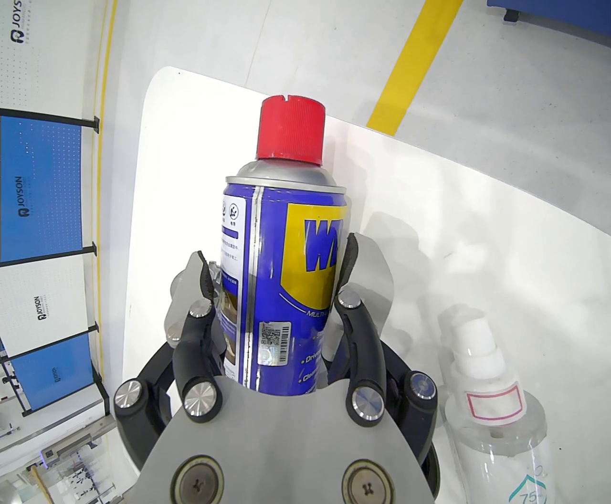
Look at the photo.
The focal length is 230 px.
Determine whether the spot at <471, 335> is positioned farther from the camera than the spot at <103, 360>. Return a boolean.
false
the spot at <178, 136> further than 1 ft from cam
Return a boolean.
false
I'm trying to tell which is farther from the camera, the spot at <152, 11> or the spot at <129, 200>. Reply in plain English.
That's the spot at <129, 200>.
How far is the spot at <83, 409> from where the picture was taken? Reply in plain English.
Estimated at 11.8 ft.
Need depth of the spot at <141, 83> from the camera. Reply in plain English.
Maybe 4.8 ft.
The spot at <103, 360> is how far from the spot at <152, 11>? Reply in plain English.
13.9 ft or so.
